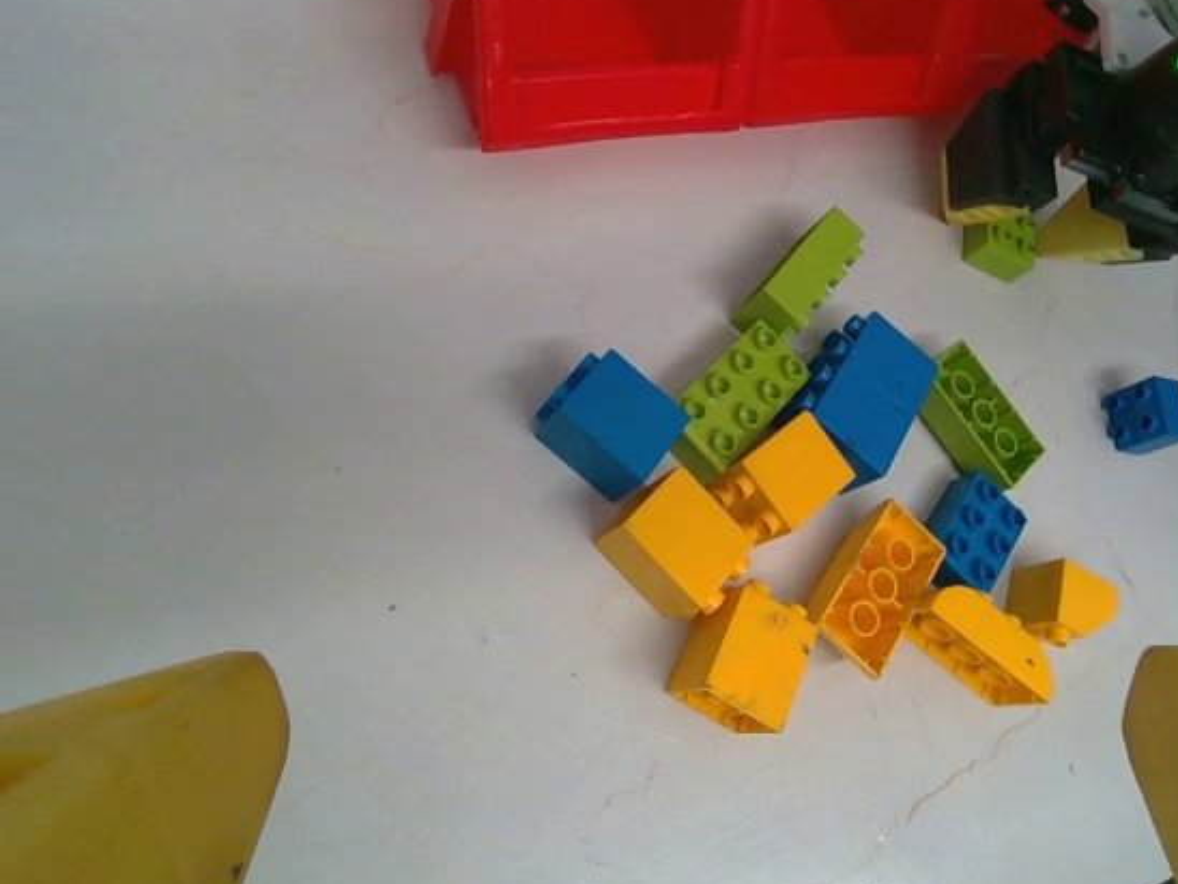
**If you stood beside the camera facing the same way as the lens, which side is the yellow brick at 867,596 on, right or left?**
right

**If the robot was trying to centre the yellow brick at 867,596, did its aim overshoot to the right?**
no

**Starting a slow downward pan at the top of the picture, which would a viewer see before the other: the lime green brick at 753,381 or the yellow brick at 867,596?**
the lime green brick

